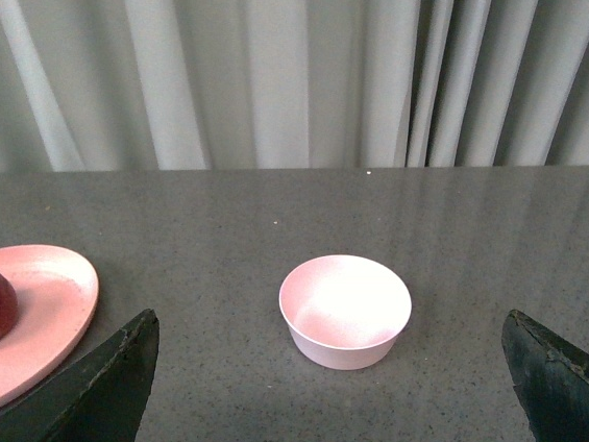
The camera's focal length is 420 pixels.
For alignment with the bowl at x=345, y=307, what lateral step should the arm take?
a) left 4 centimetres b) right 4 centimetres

b

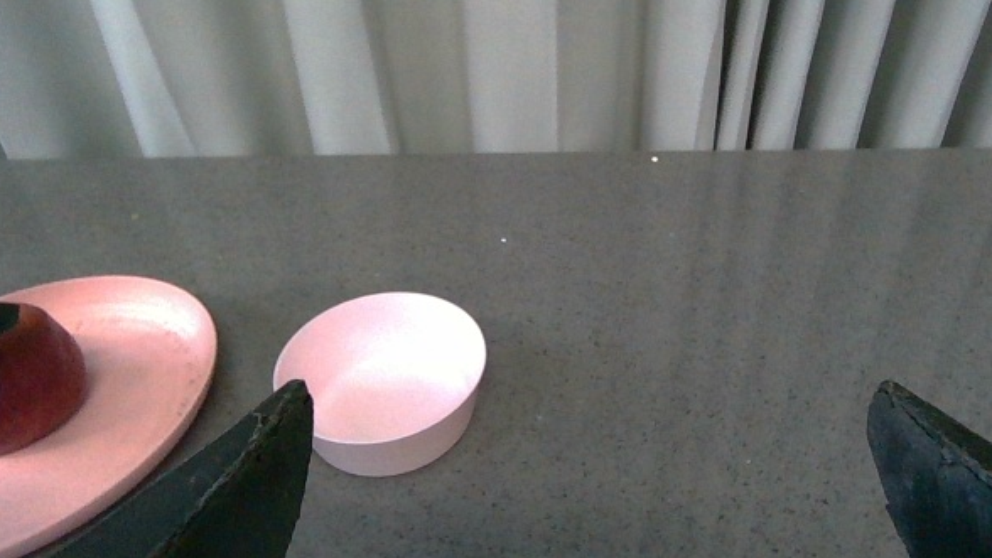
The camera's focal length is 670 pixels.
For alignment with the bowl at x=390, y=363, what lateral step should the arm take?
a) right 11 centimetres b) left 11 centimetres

b

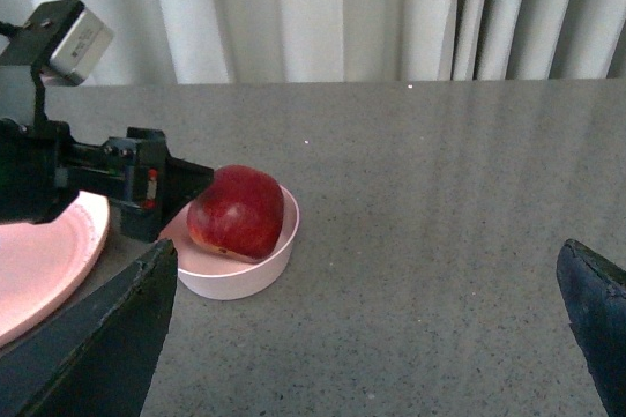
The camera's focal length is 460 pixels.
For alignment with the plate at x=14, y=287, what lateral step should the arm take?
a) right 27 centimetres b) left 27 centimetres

b

